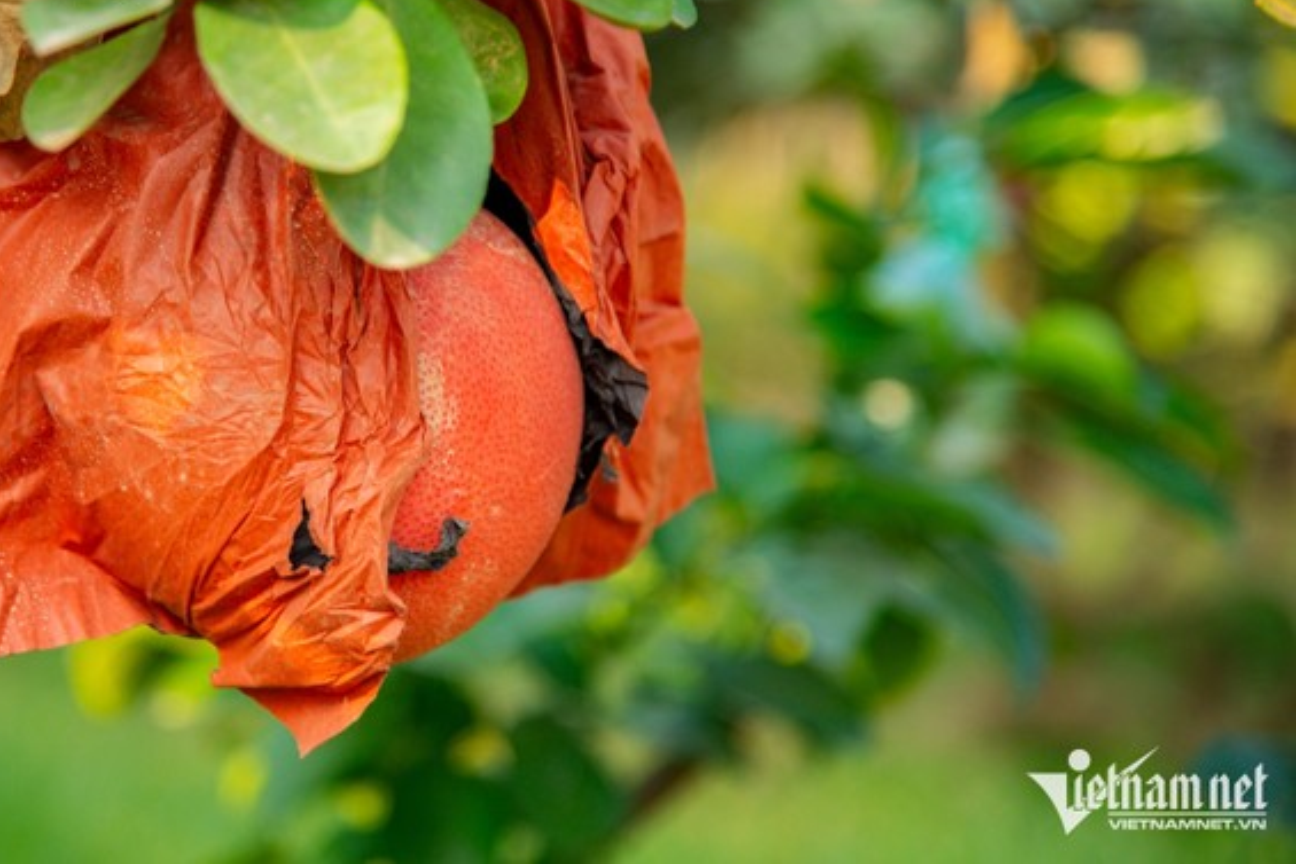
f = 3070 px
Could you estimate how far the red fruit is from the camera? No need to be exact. 101 cm
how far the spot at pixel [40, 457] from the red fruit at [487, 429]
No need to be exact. 15 cm
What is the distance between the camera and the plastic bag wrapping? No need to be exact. 98 cm
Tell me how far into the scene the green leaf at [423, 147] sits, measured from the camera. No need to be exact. 90 cm
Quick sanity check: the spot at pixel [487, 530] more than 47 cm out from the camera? yes
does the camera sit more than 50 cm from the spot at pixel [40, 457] yes
